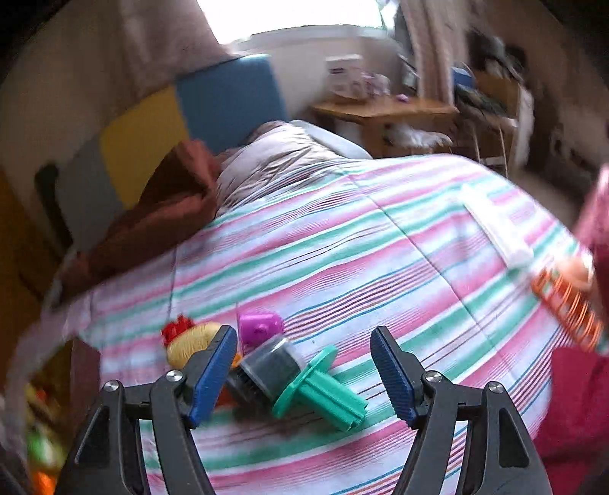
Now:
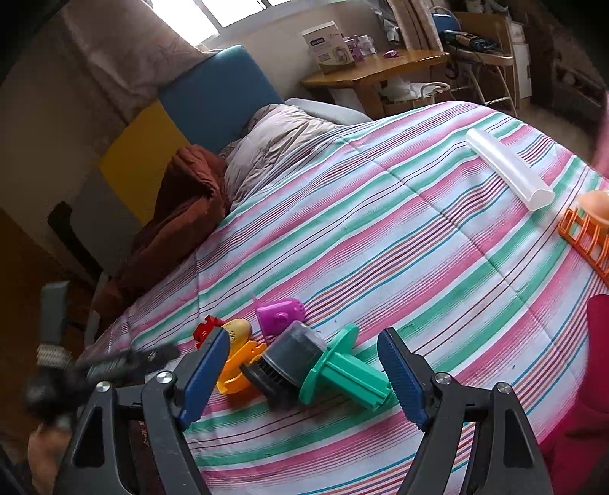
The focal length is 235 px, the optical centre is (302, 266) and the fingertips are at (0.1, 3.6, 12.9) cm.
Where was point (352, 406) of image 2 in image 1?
[320, 426]
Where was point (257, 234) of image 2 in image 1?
[245, 243]
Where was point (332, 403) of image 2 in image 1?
[301, 421]
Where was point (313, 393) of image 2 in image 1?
[287, 408]
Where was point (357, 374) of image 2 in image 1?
[335, 394]
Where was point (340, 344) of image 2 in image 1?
[320, 363]
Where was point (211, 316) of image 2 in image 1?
[184, 315]
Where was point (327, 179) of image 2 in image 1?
[322, 205]
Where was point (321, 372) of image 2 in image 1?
[299, 388]
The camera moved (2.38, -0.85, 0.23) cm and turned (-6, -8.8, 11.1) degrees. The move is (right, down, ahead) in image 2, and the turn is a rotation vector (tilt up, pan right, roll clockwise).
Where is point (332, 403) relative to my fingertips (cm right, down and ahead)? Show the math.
Same point in image 1: (301, 421)
Lens distortion: large, but it mostly cancels out here
Corrected for the turn = (301, 421) rotated by (6, 8.8, -11.1) degrees = (363, 385)
Shift in x = 363 - 332 = 31 px
Pixels from centre = 363 - 302 = 61 px
Depth = (focal length * move right - pixels from centre * move ahead) / shift = (235 * 2.38 - 61 * 0.23) / 31 = (559.3 - 14.03) / 31 = 545.27 / 31 = 17.6 cm
Right of the camera: about 2.5 cm
Down from the camera: about 11.8 cm
From the fingertips = (right, down, depth) - fingertips = (2.5, 11.8, 17.6) - (0.1, 3.6, 12.9) = (2.4, 8.2, 4.7) cm
Would closing now pinch that exact spot? no
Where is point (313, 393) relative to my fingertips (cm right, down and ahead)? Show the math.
Same point in image 1: (287, 408)
Lens distortion: large, but it mostly cancels out here
Corrected for the turn = (287, 408) rotated by (6, 8.8, -11.1) degrees = (347, 374)
Shift in x = 347 - 313 = 34 px
Pixels from centre = 347 - 302 = 45 px
Depth = (focal length * move right - pixels from centre * move ahead) / shift = (235 * 2.38 - 45 * 0.23) / 34 = (559.3 - 10.35) / 34 = 548.95 / 34 = 16.1 cm
Right of the camera: about 0.8 cm
Down from the camera: about 9.7 cm
From the fingertips = (right, down, depth) - fingertips = (0.8, 9.7, 16.1) - (0.1, 3.6, 12.9) = (0.7, 6.1, 3.2) cm
Would closing now pinch that exact spot? no
